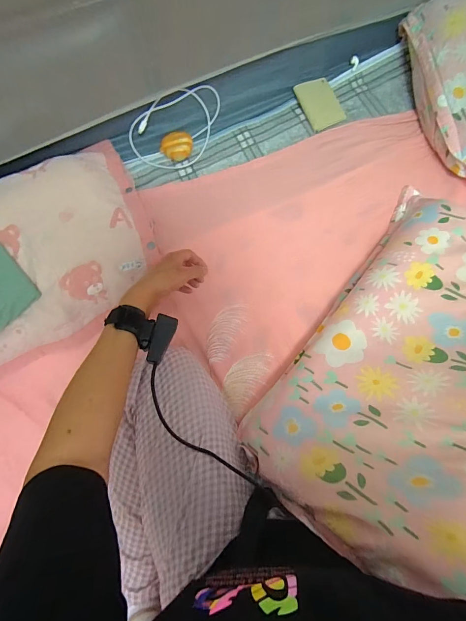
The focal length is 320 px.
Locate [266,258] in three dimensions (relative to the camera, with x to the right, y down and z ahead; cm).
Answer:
(6.7, -10.3, 63.3)

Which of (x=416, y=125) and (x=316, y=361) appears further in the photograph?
(x=416, y=125)

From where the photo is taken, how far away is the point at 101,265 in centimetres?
56.2

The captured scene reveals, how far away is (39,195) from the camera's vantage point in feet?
1.90

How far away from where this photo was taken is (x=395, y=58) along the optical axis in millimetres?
723

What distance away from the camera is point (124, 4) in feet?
2.02

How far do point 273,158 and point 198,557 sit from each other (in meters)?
0.69

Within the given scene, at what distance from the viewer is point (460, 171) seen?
0.64m

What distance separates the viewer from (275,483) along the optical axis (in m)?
0.44

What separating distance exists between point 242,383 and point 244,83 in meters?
0.63

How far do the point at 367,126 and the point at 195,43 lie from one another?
40.4cm

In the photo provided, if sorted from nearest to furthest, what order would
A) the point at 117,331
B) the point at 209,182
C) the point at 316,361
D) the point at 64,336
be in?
the point at 117,331 → the point at 316,361 → the point at 64,336 → the point at 209,182

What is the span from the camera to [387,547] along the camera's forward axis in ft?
1.06

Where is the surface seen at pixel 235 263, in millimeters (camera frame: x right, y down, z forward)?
(6, -94, 640)

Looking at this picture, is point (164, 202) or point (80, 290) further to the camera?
point (164, 202)

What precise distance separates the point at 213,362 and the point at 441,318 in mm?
391

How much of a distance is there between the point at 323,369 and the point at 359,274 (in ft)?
0.72

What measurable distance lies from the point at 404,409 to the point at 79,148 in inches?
29.13

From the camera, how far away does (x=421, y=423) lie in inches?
15.82

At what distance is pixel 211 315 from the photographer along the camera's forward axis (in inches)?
24.55

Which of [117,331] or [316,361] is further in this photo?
[316,361]

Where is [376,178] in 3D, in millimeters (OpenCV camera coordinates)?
(300, -278, 661)

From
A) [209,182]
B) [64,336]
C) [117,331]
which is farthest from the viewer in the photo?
[209,182]
